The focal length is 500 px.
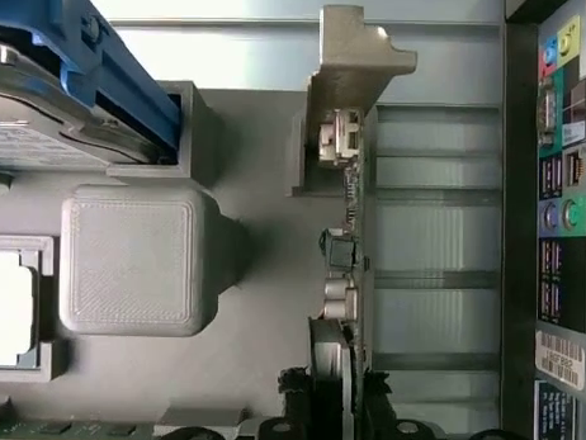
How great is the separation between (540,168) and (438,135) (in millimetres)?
48

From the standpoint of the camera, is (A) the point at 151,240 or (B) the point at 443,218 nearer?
(A) the point at 151,240

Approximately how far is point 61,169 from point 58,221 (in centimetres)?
2.5

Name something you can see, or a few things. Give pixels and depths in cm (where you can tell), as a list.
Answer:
- gpu [344,302]: 15.1 cm
- silver bracket [353,67]

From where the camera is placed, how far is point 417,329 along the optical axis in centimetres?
23.6

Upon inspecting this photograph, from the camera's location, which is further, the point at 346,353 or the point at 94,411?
the point at 94,411

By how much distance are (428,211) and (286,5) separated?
0.120m

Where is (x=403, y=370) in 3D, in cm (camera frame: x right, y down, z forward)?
(5.3, 7.3, 23.6)

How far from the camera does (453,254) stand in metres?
0.237

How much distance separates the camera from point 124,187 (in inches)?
3.78

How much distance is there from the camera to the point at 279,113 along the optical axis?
0.236m

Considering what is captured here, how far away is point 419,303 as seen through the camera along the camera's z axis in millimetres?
237

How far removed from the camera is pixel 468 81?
0.788 ft

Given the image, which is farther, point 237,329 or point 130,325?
point 237,329

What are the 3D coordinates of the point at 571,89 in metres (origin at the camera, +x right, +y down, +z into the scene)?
(0.111, -0.052, 0.197)

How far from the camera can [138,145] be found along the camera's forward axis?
174 millimetres

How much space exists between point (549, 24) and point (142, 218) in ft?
0.668

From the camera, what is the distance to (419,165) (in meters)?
0.240
